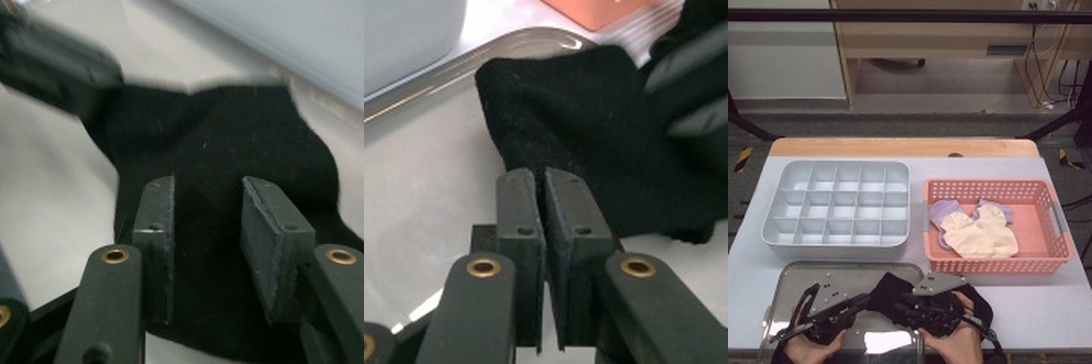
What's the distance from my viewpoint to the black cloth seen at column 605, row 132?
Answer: 0.13 m
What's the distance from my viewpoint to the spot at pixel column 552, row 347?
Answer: 0.12 m
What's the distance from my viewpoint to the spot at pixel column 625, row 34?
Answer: 0.24 m
